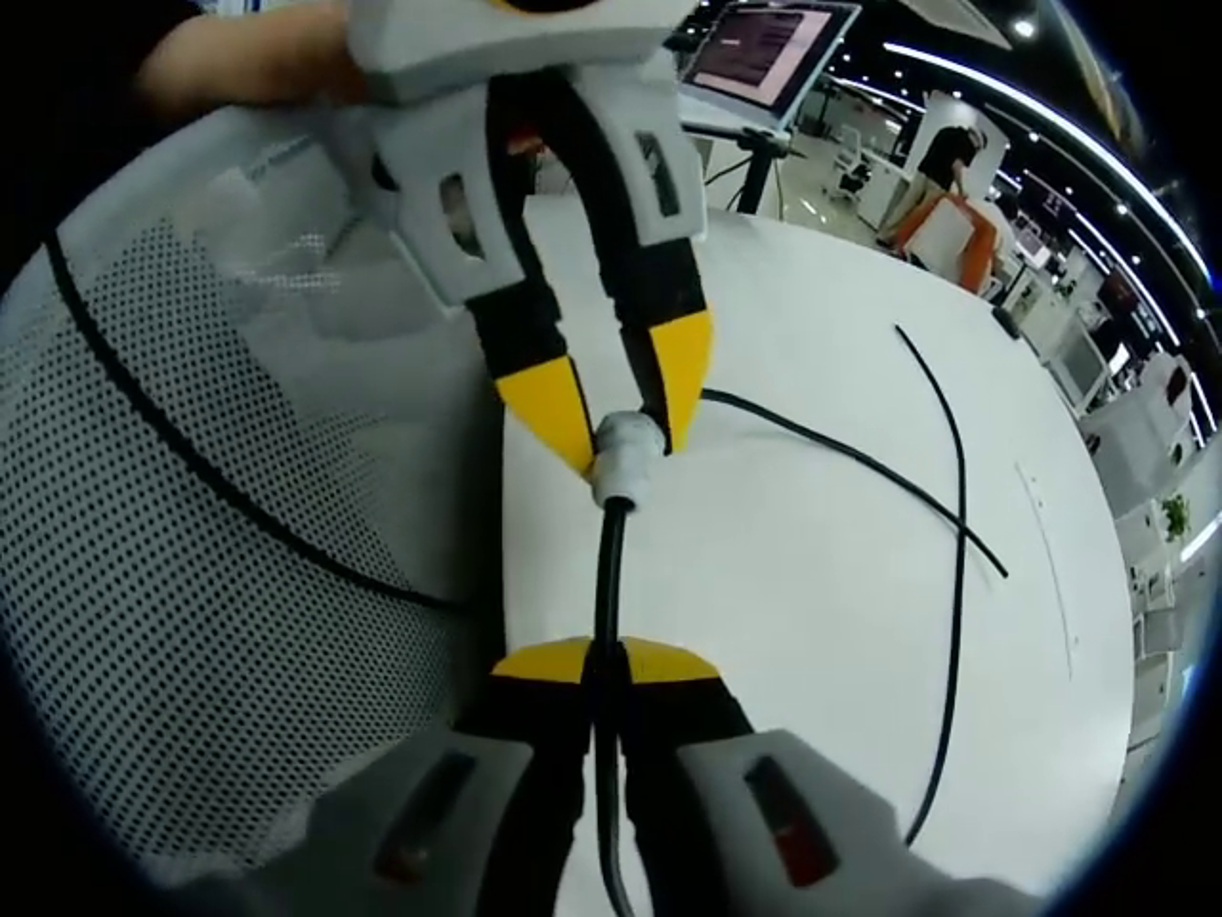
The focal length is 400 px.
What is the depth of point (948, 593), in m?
0.213
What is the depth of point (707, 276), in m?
0.370
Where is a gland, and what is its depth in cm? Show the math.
Location: (623, 457)
Edges: (596, 456), (655, 465)
Size in the image = sqrt((655 - 596)**2 + (465 - 456)**2) = 60 px
Real size ~ 1.8 cm
Distance = focal length * real size / size in the image = 400 * 1.8 / 60 = 12.0 cm
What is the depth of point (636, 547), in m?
0.212
